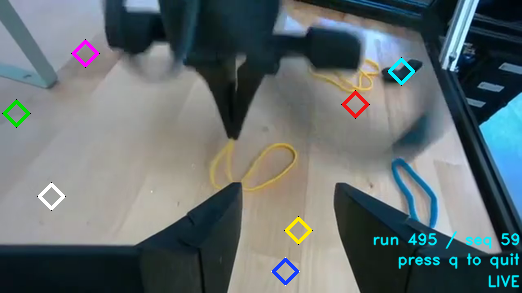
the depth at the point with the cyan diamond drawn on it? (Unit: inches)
14.4
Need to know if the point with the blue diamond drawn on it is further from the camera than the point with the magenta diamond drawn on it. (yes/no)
no
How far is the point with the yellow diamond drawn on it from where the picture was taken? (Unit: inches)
8.7
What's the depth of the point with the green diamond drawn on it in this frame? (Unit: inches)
9.6
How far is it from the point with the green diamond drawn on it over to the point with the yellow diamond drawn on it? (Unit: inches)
11.1
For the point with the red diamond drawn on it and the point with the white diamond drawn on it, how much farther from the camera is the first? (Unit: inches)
4.7
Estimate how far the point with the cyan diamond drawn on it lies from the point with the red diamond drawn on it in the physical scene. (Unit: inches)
4.0
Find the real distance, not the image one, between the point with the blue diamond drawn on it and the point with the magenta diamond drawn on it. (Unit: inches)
12.7
